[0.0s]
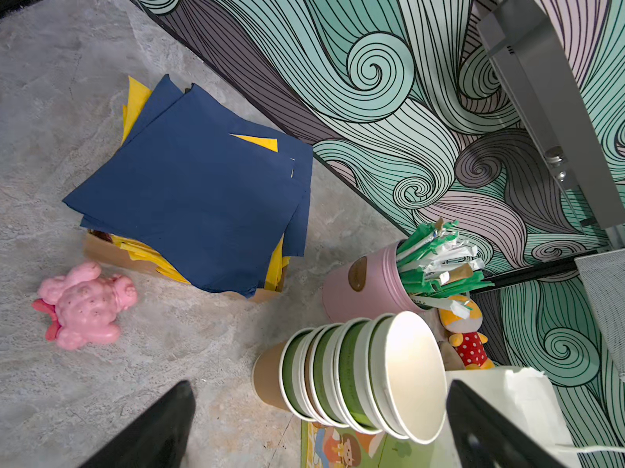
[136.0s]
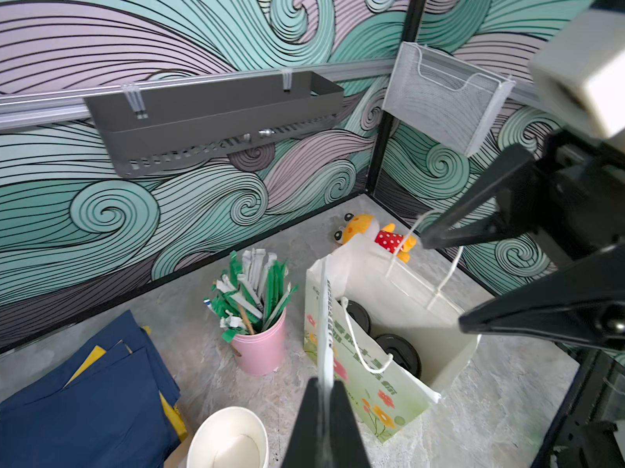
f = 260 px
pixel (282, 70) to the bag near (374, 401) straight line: 23 in.
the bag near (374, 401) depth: 15 in.
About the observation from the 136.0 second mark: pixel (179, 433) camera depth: 16 in.
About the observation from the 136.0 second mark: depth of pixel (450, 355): 15 in.
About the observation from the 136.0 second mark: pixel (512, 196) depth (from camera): 6 in.
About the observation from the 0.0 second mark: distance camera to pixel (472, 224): 29 in.
